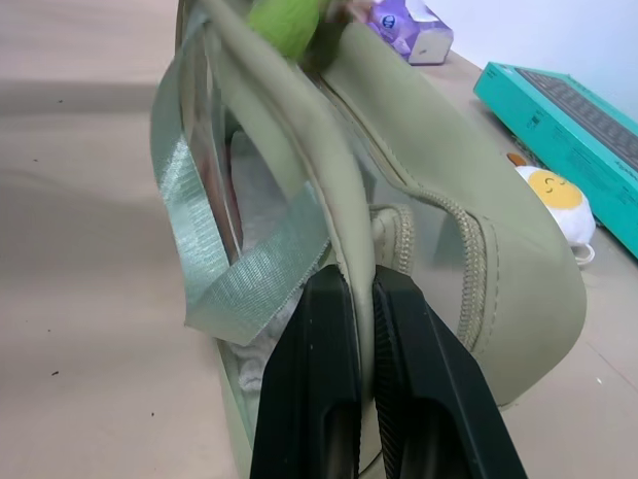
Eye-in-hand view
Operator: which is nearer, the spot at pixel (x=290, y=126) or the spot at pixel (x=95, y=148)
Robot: the spot at pixel (x=290, y=126)
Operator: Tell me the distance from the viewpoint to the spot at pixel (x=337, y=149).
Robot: 10.4 cm
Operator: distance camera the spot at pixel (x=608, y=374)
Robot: 27.0 cm
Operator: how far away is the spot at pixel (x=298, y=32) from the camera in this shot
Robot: 14.9 cm
